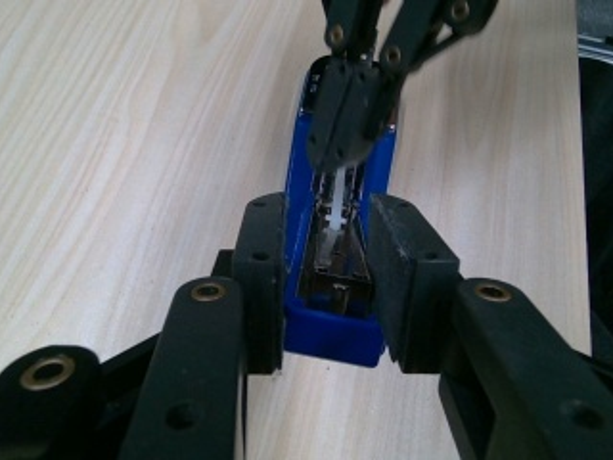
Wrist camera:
Estimate the camera's range to the blue stapler at (338, 332).
Options: 10 centimetres | 6 centimetres
10 centimetres
Please give distance of the blue stapler at (338, 332) from the surface at (380, 221).
Options: 3 centimetres | 4 centimetres | 5 centimetres
3 centimetres
What's nearer the camera in this picture, the surface at (380, 221) or the surface at (571, 315)?
Options: the surface at (380, 221) | the surface at (571, 315)
the surface at (380, 221)
